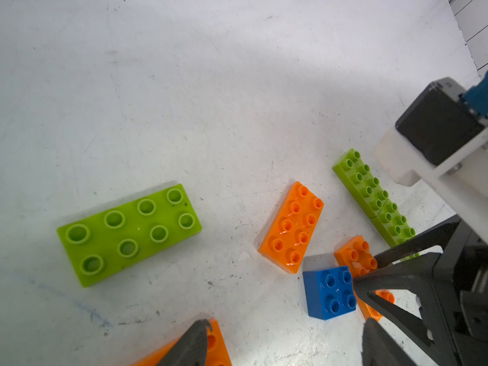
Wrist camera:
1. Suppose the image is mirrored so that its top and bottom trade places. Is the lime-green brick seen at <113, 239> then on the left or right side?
Left
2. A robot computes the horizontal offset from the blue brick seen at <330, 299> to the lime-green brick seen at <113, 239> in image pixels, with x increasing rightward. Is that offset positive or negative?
Negative
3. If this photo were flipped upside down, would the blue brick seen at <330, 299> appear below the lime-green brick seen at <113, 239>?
No
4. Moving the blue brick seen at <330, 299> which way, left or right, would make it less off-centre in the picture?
Left
